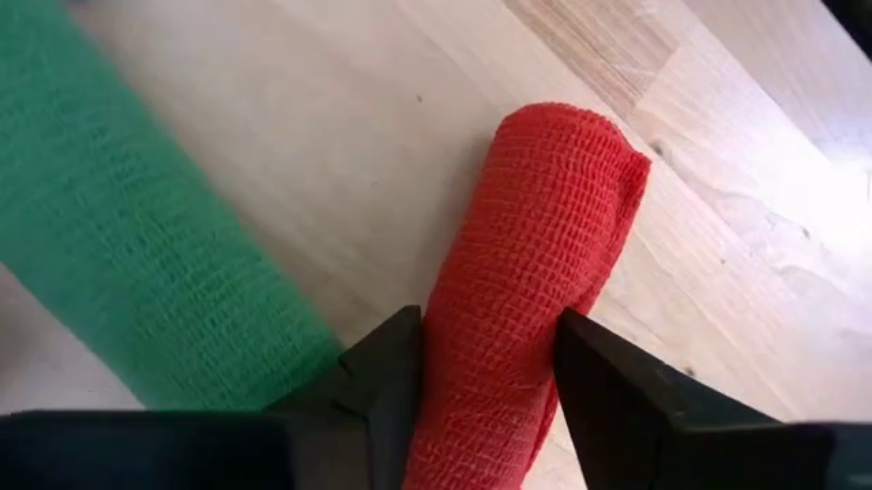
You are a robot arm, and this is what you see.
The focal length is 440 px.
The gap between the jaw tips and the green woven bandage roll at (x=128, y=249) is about 7.5 centimetres.
